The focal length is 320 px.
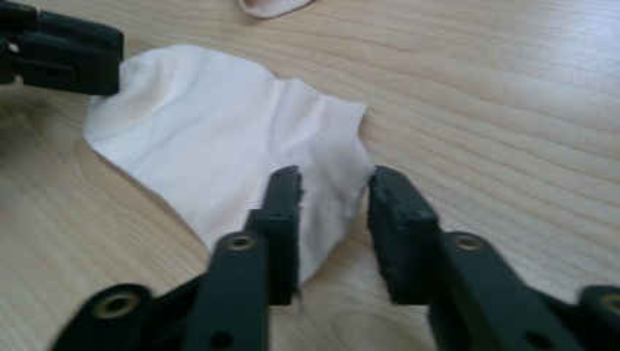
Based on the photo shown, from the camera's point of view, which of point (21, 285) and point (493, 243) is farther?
point (21, 285)

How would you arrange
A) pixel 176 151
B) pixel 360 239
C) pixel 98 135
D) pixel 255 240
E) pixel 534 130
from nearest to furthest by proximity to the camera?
1. pixel 255 240
2. pixel 360 239
3. pixel 534 130
4. pixel 176 151
5. pixel 98 135

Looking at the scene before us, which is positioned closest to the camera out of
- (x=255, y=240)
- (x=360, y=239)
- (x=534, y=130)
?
(x=255, y=240)

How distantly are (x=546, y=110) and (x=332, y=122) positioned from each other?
8.8 cm

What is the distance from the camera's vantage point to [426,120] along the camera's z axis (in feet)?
0.459

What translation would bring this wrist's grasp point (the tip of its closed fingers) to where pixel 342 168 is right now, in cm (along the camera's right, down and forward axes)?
(0.3, -0.9, 0.1)

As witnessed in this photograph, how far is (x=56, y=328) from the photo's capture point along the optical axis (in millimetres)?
129

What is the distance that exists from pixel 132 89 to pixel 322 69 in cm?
10.7

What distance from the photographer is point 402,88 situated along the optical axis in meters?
0.151

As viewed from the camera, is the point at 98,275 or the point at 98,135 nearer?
the point at 98,275

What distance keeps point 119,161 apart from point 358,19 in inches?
5.99

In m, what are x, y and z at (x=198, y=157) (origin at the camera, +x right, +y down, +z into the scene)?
(-0.052, -0.008, 0.148)

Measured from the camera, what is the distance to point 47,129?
194 millimetres

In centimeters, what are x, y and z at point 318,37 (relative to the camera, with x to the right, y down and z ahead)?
(0.5, -7.9, 18.2)

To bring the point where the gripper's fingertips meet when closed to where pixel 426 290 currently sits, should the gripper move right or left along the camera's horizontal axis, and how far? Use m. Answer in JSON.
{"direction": "right", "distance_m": 0.019}

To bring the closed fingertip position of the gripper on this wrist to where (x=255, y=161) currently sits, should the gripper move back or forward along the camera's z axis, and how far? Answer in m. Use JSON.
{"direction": "forward", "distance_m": 0.022}

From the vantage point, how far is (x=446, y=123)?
0.137 meters

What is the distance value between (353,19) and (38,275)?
0.204m

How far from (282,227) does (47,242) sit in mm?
145

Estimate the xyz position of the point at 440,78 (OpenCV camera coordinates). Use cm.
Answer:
(6.2, -4.6, 14.9)

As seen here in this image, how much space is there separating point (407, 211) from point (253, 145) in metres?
0.085

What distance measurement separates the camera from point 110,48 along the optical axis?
17.6cm

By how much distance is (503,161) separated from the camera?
12.4cm

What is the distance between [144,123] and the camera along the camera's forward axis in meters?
0.172

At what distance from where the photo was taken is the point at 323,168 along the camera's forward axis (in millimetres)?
116

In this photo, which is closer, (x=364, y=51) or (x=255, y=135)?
(x=255, y=135)

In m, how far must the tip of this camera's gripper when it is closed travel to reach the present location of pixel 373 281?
0.034
